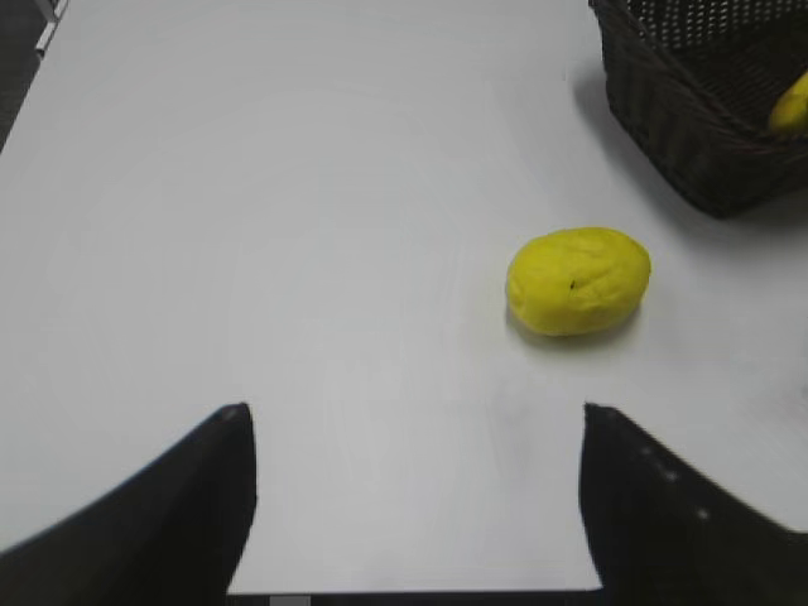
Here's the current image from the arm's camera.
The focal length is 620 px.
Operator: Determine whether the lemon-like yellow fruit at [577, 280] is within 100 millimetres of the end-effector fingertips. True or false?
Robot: False.
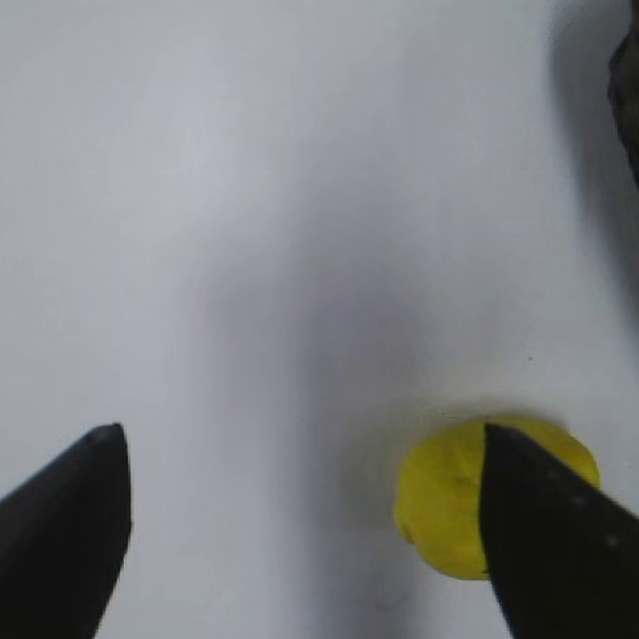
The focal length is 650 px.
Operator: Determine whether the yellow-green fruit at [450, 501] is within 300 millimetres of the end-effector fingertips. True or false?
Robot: True.
